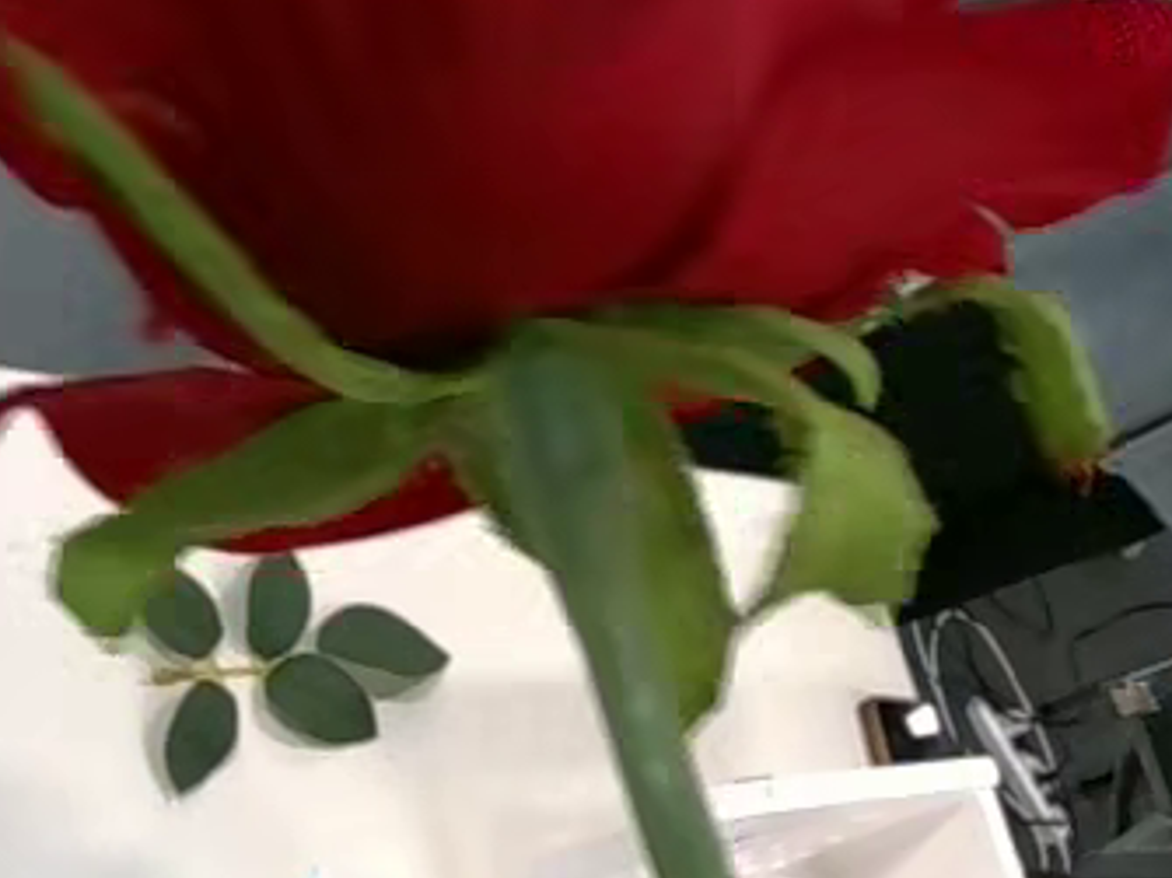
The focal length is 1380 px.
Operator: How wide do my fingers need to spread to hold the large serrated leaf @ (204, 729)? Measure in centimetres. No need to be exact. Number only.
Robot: 3
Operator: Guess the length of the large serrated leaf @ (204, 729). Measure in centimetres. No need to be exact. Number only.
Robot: 4
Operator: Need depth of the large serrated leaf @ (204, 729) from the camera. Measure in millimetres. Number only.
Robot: 525
